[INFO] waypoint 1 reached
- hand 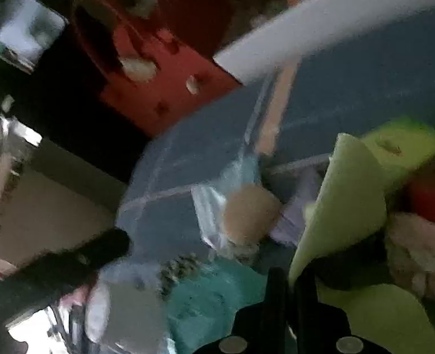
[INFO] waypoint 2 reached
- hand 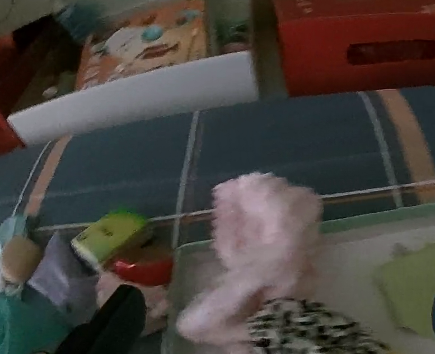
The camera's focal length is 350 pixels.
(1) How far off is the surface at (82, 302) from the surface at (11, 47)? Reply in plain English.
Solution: Roughly 48.5 cm in a straight line.
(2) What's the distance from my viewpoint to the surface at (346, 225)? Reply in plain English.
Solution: I'd say 24.3 cm.
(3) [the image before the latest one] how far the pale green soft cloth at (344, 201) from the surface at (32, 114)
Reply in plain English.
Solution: I get 67.9 cm.
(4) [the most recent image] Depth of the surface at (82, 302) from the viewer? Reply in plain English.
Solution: I'd estimate 26.2 cm.
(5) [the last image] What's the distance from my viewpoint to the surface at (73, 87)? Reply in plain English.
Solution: Its depth is about 53.0 cm.
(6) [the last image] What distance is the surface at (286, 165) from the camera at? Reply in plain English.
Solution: About 32.4 cm from the camera.
